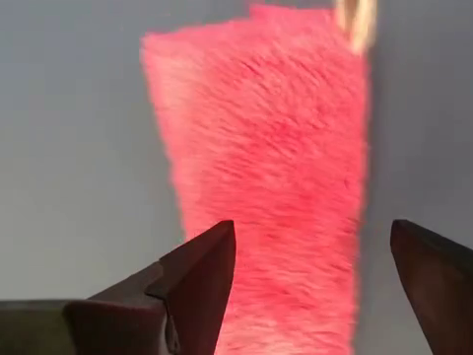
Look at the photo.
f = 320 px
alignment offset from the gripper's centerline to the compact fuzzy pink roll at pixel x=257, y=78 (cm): 2.1 to the left / 5.0 up
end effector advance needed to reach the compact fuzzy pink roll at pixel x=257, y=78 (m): 0.041
